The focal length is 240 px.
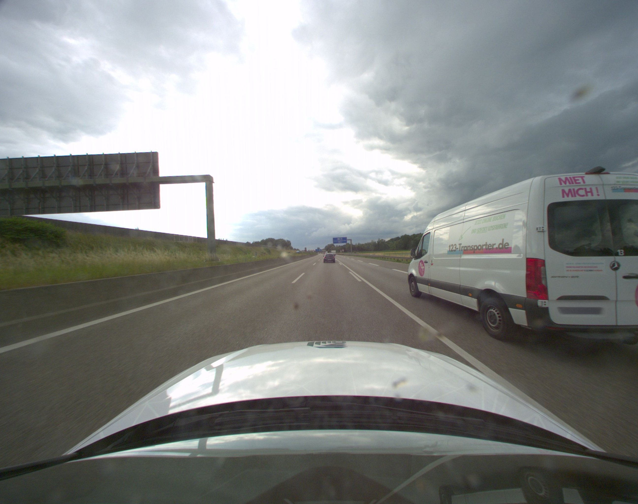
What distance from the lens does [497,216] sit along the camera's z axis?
13.7 ft

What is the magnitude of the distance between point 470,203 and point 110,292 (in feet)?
31.6

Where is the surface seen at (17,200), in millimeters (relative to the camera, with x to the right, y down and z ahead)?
(-22872, -3667, 17856)

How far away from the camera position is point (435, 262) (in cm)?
638

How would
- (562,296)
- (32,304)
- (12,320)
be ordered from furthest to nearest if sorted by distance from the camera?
(32,304)
(12,320)
(562,296)

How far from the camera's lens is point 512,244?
151 inches

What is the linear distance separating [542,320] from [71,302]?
30.6 ft

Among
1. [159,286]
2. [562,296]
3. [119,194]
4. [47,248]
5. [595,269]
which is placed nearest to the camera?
[595,269]

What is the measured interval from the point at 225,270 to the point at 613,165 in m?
15.1

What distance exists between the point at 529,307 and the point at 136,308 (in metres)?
9.12

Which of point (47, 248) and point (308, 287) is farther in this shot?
point (47, 248)

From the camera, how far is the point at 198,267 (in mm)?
11644

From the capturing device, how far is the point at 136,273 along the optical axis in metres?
8.26

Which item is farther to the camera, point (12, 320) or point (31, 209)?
point (31, 209)

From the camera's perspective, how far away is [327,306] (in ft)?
21.9

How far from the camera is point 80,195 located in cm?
1797

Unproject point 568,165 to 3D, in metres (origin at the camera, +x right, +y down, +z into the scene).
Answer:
(3.09, -1.06, 3.01)

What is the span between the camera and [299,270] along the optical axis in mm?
21131

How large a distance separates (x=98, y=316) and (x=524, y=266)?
30.0 feet

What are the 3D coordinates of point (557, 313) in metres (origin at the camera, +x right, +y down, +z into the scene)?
(2.99, 0.79, 3.04)

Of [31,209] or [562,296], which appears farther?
[31,209]

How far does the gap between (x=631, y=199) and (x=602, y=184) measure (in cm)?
27

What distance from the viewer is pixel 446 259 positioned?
5.79 metres
